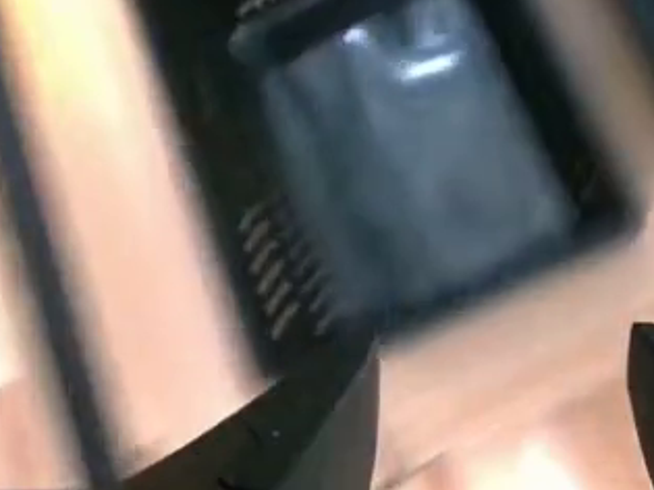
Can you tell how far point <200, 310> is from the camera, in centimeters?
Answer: 32.5
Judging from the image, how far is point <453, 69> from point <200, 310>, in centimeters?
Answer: 16.2
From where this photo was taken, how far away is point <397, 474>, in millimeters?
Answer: 239
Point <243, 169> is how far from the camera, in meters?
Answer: 0.229
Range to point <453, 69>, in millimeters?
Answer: 245
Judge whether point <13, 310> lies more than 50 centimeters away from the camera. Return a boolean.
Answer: false
